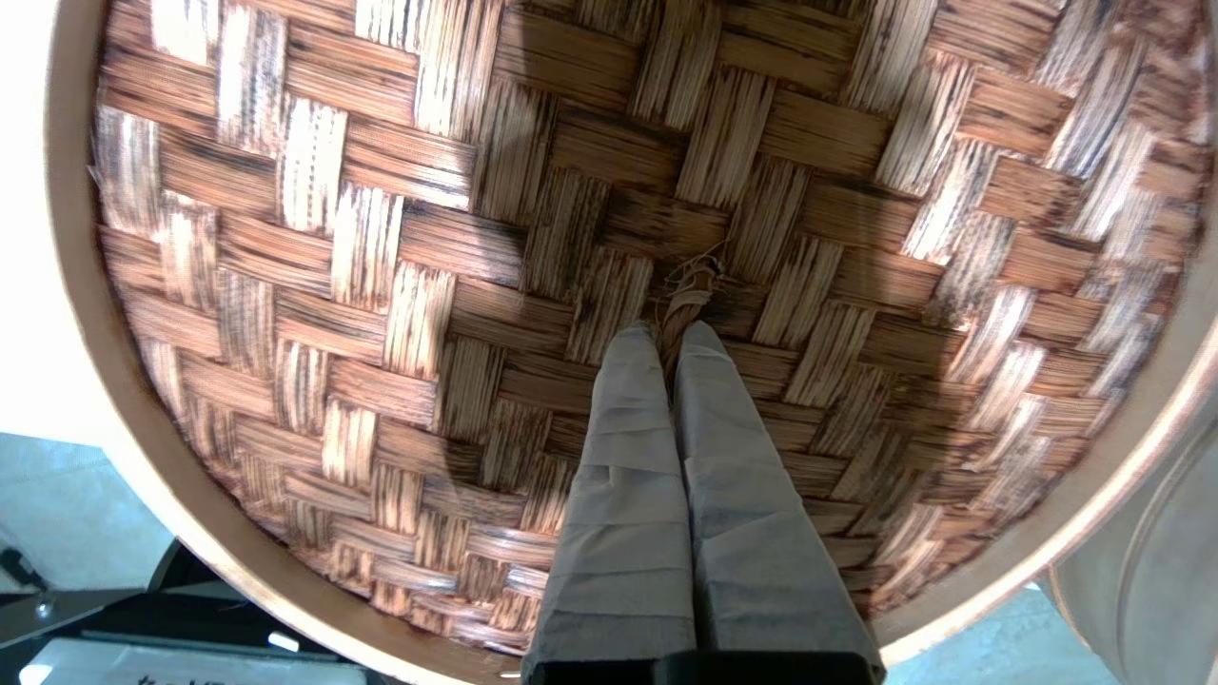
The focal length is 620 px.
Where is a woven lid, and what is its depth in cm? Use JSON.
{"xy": [421, 182], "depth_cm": 12.7}
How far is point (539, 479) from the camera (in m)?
0.165
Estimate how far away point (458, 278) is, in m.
0.138
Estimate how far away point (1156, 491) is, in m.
0.172
